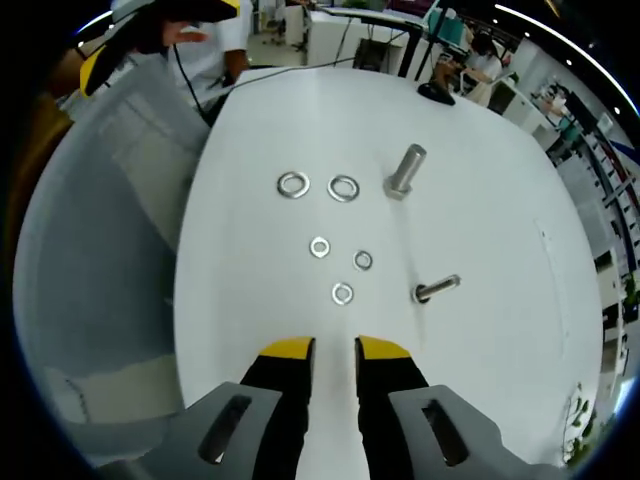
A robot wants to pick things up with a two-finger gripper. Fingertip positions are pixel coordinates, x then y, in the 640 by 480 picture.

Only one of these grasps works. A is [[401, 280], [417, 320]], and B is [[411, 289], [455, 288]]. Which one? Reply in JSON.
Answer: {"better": "B", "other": "misses"}

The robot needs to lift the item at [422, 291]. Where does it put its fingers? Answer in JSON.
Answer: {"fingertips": [[432, 278], [437, 301]]}

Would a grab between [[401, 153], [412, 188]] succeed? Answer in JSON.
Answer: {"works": true}

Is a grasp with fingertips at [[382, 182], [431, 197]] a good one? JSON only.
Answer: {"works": false, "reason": "misses"}

